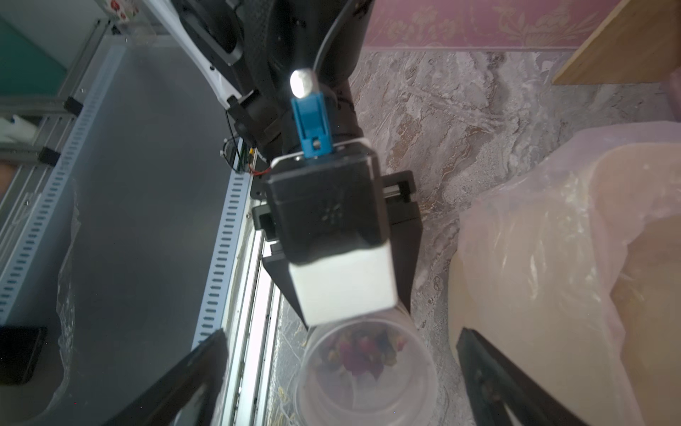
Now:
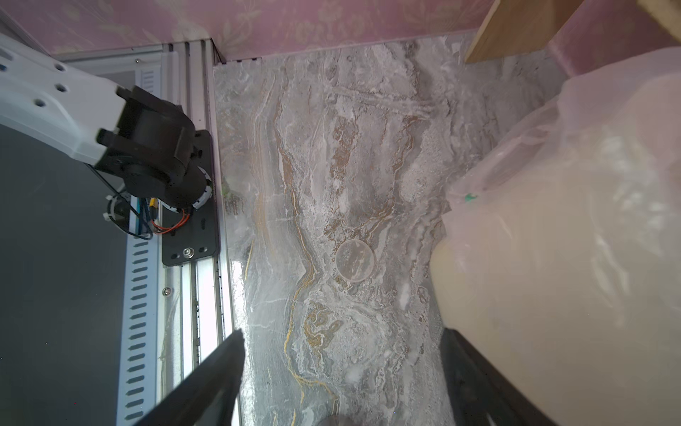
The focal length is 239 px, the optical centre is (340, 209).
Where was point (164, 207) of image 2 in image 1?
[258, 156]
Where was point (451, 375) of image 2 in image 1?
on the gripper
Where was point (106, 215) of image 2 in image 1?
[221, 152]
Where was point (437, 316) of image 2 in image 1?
[445, 304]
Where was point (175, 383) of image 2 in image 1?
[241, 278]
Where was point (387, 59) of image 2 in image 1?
[467, 68]
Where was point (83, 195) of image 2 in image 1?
[209, 134]
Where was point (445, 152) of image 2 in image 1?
[499, 168]
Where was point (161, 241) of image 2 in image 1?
[252, 180]
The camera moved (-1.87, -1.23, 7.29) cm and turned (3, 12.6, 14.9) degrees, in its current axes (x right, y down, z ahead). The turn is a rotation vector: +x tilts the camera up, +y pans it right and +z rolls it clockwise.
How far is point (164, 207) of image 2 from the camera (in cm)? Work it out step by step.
Same point in image 1: (258, 156)
Lens distortion: small
With the camera's turn undone = (258, 156) rotated by (-3, -12.6, -14.9) degrees = (184, 196)
Parallax in x = 184 − 164 = 20 px
Pixels from centre = 184 − 340 = -156 px
Depth = (focal length × move right − pixels from centre × move ahead) ÷ parallax = (239 × (-1.87) − (-156) × 7.29) ÷ 20 = (-446.93 − (-1137.24)) ÷ 20 = 690.31 ÷ 20 = 34.5 cm
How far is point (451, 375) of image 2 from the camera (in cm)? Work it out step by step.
Same point in image 1: it moves with the camera, so can't triangulate
Depth by eye ≈ 8.5 cm
